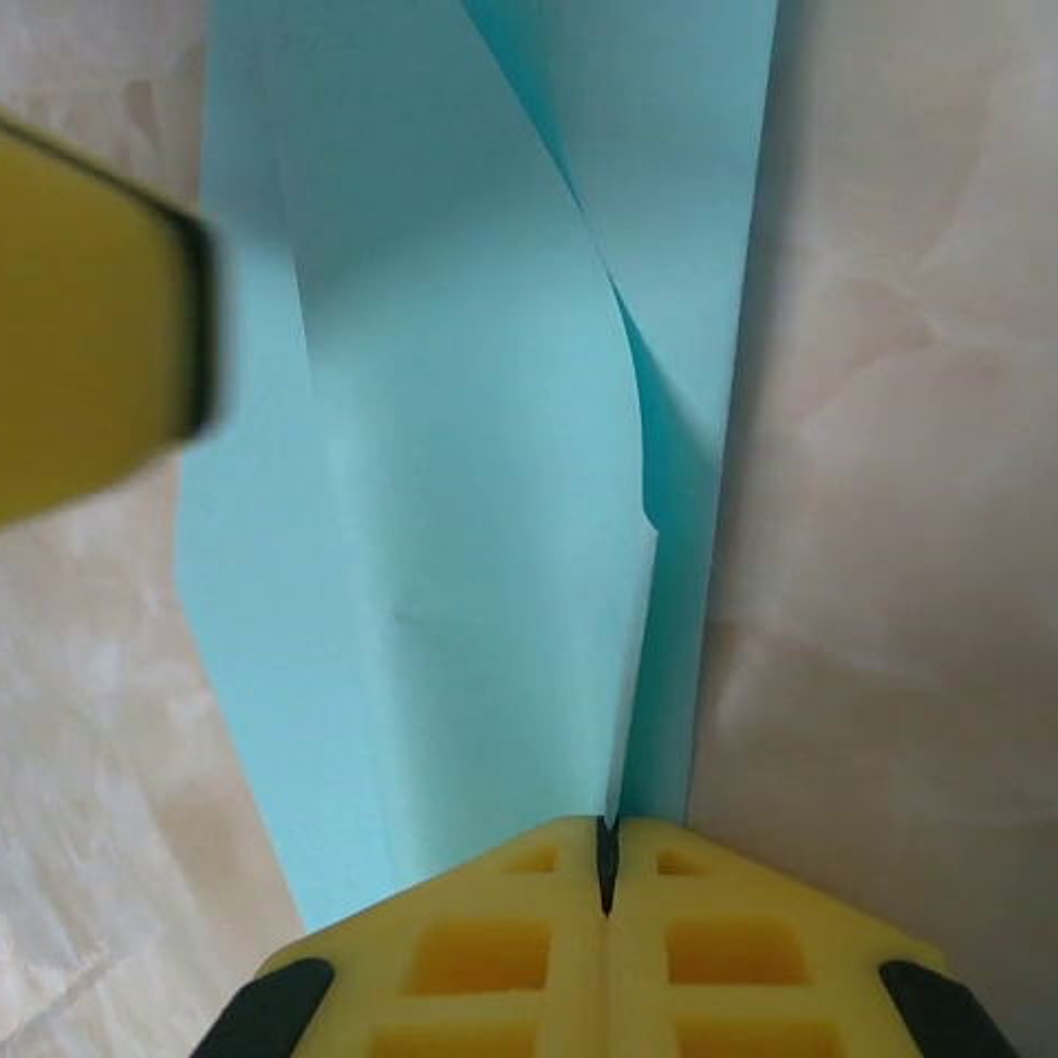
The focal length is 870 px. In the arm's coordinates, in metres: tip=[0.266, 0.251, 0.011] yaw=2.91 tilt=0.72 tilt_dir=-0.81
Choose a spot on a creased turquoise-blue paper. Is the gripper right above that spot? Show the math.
Creased turquoise-blue paper: at (481, 203)
Spot straight below the gripper: (626, 857)
Gap right in the image: about -0.012 m
Gap up in the image: about 0.070 m
Image right, in the arm's axes = (cos(yaw), sin(yaw)) = (cos(2.91), sin(2.91)) = (-0.973, 0.230)
Image up, in the arm's axes = (-sin(yaw), cos(yaw)) = (-0.230, -0.973)
Move = gap right * image right + gap up * image up = -0.012 * (-0.973, 0.230) + 0.070 * (-0.230, -0.973) = (-0.004, -0.071) m
Goal = tip + move = (0.266, 0.251) + (-0.004, -0.071) = (0.262, 0.180) m
Distance to move = sqrt((-0.004)^2 + (-0.071)^2) = 0.071 m
Lined up (within 0.02 m)? 0.071 >= 0.02, so no
